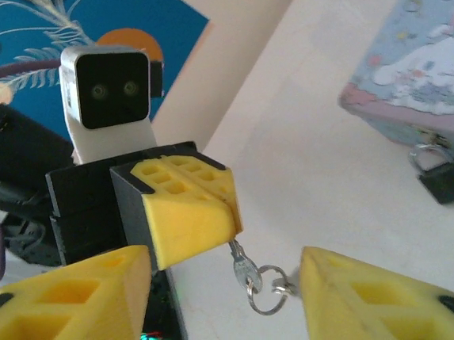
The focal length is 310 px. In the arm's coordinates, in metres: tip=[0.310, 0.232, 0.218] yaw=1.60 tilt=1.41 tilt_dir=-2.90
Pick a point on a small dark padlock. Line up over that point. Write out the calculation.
Small dark padlock: at (449, 181)
Where the gripper would land: below the image
Error right in the image ≈ 0.034 m
Error up in the image ≈ 0.110 m
Image right, in the arm's axes = (cos(yaw), sin(yaw)) = (cos(1.60), sin(1.60)) = (-0.029, 1.000)
Image up, in the arm's axes = (-sin(yaw), cos(yaw)) = (-1.000, -0.029)
Move = error right · image right + error up · image up = 0.034 · (-0.029, 1.000) + 0.110 · (-1.000, -0.029) = (-0.111, 0.031) m
New position = tip + move = (0.310, 0.232) + (-0.111, 0.031) = (0.199, 0.263) m
Distance to move = √((-0.111)² + 0.031²) = 0.115 m
Lined up to begin with (within 0.02 m)? 0.115 ≥ 0.02, so no
